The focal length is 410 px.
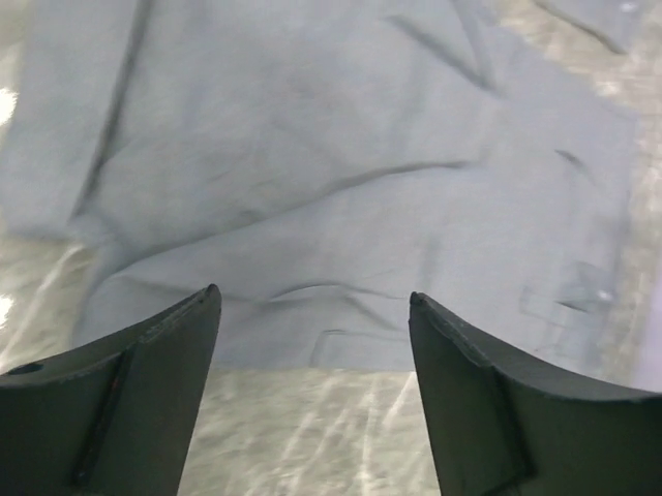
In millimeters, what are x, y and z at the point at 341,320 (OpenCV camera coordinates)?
(10, 55, 317)

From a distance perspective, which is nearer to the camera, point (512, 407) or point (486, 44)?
point (512, 407)

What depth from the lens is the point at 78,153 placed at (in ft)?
0.70

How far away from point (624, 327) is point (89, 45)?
2.332 feet

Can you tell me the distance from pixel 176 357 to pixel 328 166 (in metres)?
0.21

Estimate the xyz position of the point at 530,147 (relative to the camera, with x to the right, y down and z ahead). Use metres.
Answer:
(0.207, -0.107, 0.415)

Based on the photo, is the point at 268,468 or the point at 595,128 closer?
the point at 268,468

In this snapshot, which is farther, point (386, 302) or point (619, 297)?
point (619, 297)

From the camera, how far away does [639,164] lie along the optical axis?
1.791 ft

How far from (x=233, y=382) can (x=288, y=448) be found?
3.03 inches

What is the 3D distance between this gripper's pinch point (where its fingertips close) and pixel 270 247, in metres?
0.13

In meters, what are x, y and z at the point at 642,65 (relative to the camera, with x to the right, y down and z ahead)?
(0.401, -0.237, 0.513)

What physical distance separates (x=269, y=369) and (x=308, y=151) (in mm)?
158

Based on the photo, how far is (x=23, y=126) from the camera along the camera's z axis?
200 millimetres

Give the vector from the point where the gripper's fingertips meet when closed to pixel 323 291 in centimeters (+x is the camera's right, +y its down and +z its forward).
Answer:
(0.1, 1.3, 15.5)

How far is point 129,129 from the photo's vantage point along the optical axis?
22.5 cm

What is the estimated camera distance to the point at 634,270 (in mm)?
582

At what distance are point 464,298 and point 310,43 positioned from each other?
263mm

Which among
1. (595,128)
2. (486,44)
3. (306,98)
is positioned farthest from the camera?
(595,128)

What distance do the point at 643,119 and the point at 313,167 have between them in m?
0.51

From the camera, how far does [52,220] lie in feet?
0.70

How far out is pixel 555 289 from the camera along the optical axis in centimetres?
47.5

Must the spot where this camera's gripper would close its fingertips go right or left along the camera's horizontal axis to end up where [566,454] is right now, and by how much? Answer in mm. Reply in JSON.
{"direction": "right", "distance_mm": 39}

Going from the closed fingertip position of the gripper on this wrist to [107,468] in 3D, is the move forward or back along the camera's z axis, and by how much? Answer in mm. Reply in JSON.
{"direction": "back", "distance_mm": 73}

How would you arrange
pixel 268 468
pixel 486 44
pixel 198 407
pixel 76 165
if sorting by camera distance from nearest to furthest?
pixel 198 407
pixel 76 165
pixel 268 468
pixel 486 44

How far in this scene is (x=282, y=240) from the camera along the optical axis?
0.926ft

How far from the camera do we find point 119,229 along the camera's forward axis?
8.97 inches
